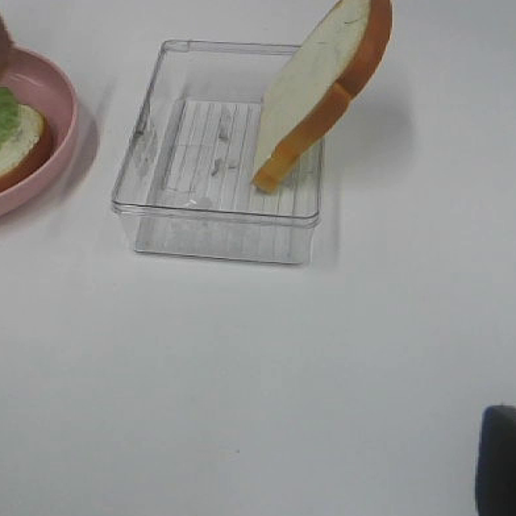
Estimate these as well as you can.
The lateral shift required before the jaws line up with the bread slice near (311,94) is 67 mm right.
Counting only the direction the gripper points, the bread slice near (311,94) is ahead of the jaw tips by 344 mm.
In the gripper frame, the vertical correction needed to align with the bread slice near (311,94) is 38 mm up.
